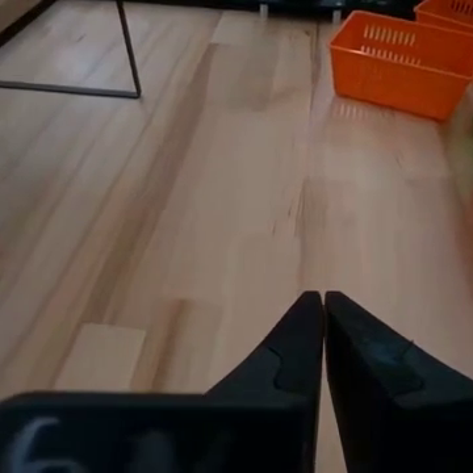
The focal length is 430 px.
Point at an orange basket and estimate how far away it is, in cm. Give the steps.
Pixel: (425, 80)
Endpoints: (330, 50), (470, 80)
Size in pixels = sqrt((470 - 330)^2 + (80 - 50)^2) = 143 px
True size: about 14.8 cm
Distance from the camera = focal length * true size / size in pixels = 430 * 14.8 / 143 = 44.5 cm
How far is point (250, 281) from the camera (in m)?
0.32
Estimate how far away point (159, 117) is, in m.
0.45
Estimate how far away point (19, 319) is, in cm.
28.2
